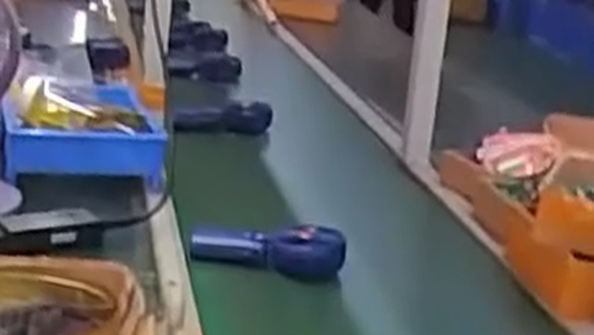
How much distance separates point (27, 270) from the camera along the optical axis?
0.993 meters

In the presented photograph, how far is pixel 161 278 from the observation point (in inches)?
44.32

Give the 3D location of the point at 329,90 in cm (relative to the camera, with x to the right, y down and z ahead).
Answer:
(6.8, -16.0, 222.4)

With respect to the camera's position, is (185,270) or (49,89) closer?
(185,270)

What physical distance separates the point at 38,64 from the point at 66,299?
0.586 meters

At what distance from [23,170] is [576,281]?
0.672m

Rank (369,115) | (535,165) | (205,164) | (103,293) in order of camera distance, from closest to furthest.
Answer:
(103,293), (535,165), (205,164), (369,115)

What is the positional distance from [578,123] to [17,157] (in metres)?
1.010

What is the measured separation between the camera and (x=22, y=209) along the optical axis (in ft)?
3.874

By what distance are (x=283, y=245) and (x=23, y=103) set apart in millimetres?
401

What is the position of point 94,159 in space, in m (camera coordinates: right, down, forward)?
(-0.259, -0.010, 1.355)

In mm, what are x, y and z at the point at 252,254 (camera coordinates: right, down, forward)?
(-50, 98, 1209)

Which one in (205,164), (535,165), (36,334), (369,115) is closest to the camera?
(36,334)

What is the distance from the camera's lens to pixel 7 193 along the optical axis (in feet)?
4.059

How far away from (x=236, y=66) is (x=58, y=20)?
3.027ft

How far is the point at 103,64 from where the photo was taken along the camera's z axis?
1950mm

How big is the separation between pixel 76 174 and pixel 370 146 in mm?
709

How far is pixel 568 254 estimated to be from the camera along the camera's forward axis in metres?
1.196

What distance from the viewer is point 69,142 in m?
1.330

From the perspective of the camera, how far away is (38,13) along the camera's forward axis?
277.5 centimetres

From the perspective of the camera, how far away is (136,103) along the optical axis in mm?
1453

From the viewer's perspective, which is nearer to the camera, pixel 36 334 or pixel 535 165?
pixel 36 334

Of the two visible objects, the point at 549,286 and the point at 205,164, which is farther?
the point at 205,164
